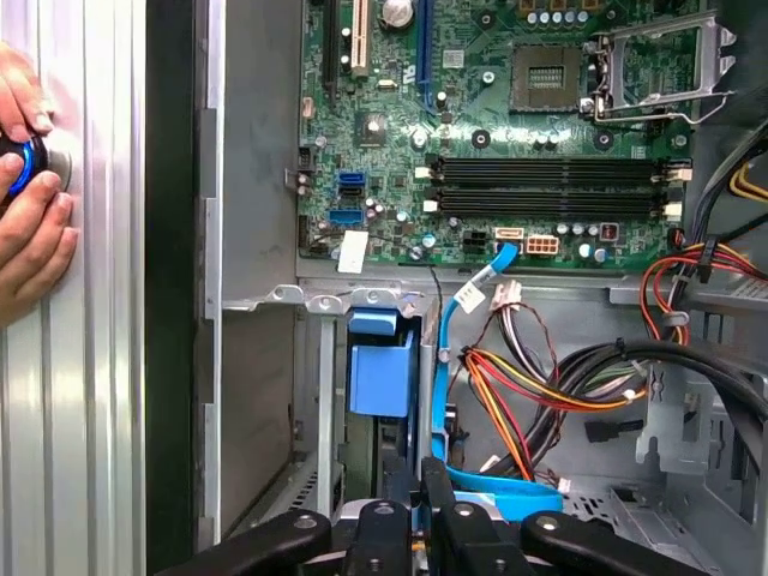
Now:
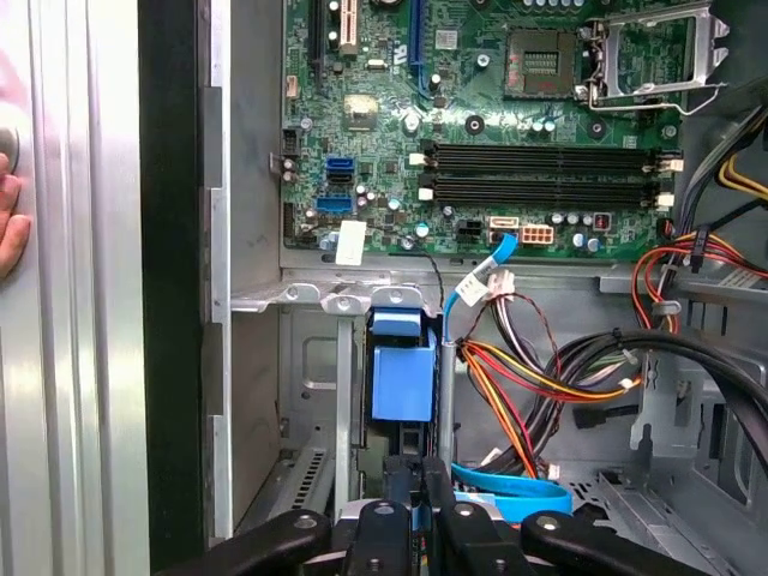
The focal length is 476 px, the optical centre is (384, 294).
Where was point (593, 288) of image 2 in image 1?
[604, 299]
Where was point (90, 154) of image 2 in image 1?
[130, 173]
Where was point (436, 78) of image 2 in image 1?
[442, 95]
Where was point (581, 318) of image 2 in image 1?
[590, 330]
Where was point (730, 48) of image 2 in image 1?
[737, 56]
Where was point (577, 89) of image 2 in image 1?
[583, 102]
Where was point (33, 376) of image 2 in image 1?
[76, 374]
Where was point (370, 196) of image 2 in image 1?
[378, 208]
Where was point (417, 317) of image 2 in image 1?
[392, 317]
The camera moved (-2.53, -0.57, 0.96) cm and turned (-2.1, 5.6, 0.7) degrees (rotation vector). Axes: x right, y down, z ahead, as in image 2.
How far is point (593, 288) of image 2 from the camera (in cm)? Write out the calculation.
In image 1: (604, 299)
Lens distortion: small
With the camera's turn undone = (604, 299) rotated by (2.1, -5.6, -0.7) degrees = (550, 279)
Shift in x = 550 - 593 = -43 px
Pixels from centre = 550 - 384 = 166 px
Depth = (focal length * move right - pixels from centre * move ahead) / shift = (476 * (-2.53) - 166 * 0.96) / (-43) = (-1204.28 - 159.36) / (-43) = -1363.64 / (-43) = 31.7 cm
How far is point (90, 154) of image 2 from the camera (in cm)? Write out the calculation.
In image 1: (130, 173)
Lens distortion: small
With the camera's turn undone = (130, 173) rotated by (2.1, -5.6, -0.7) degrees = (62, 150)
Shift in x = 62 - 90 = -28 px
Pixels from centre = 62 - 384 = -322 px
Depth = (focal length * move right - pixels from centre * move ahead) / shift = (476 * (-2.53) - (-322) * 0.96) / (-28) = (-1204.28 - (-309.12)) / (-28) = -895.16 / (-28) = 32.0 cm
